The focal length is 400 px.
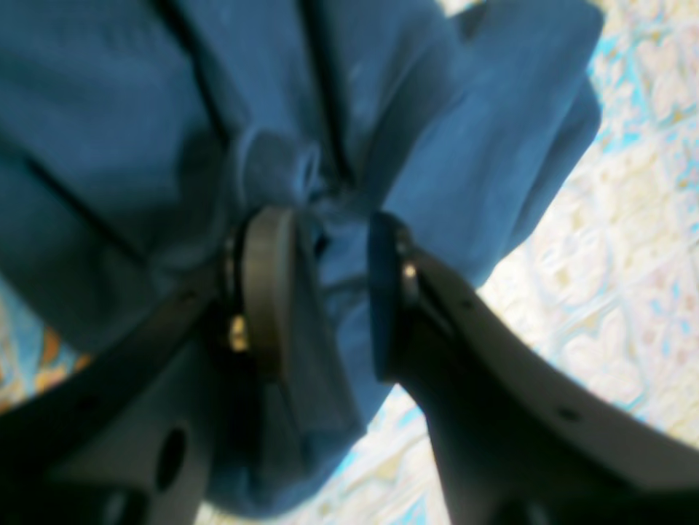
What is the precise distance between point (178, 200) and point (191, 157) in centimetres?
1.8

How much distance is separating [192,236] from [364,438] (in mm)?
130

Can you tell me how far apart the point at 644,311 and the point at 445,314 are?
0.32 metres

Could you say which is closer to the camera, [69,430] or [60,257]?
[69,430]

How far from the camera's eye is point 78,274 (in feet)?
0.43

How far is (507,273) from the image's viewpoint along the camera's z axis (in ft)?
0.84

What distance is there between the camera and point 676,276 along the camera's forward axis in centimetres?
34.5

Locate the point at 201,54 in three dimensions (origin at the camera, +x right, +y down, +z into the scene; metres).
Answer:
(-0.057, -0.080, 0.150)

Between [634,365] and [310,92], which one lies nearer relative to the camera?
[310,92]

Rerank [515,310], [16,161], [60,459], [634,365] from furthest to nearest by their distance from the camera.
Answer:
[634,365] > [515,310] > [16,161] > [60,459]

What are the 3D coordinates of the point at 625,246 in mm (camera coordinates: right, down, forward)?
(208, -12, 316)

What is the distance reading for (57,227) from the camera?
0.426 feet

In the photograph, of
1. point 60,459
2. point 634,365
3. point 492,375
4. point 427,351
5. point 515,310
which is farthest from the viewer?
point 634,365

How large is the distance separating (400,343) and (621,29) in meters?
0.38

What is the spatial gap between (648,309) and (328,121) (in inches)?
11.70

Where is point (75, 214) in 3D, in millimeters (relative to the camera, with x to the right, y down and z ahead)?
(-96, -17, 133)

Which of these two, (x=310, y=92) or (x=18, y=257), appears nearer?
(x=18, y=257)

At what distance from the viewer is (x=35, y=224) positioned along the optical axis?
0.418ft

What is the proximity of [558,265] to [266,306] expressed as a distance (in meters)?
0.25

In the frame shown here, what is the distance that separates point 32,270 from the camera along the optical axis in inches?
5.01

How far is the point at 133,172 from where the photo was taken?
0.14 metres

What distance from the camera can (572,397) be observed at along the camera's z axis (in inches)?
2.39

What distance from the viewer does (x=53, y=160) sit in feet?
0.42
